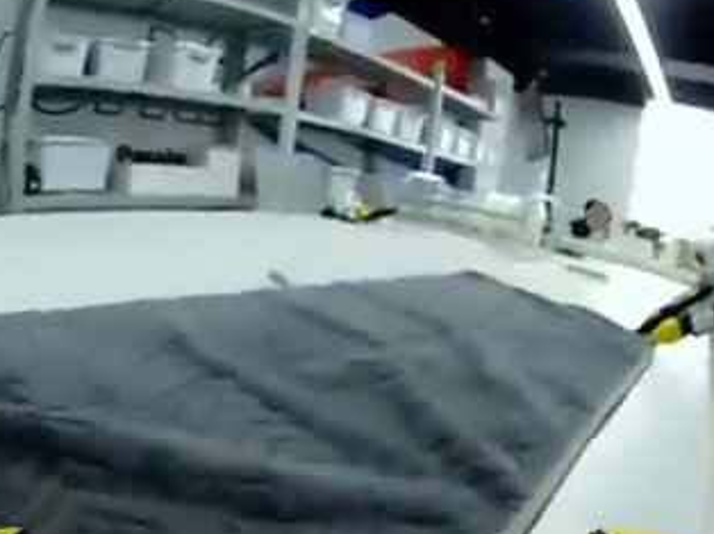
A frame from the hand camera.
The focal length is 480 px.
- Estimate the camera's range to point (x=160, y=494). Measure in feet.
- Roughly 0.5 ft.
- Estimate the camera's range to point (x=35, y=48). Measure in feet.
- Roughly 5.2 ft.
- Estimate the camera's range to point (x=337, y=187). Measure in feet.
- Roughly 11.0 ft.
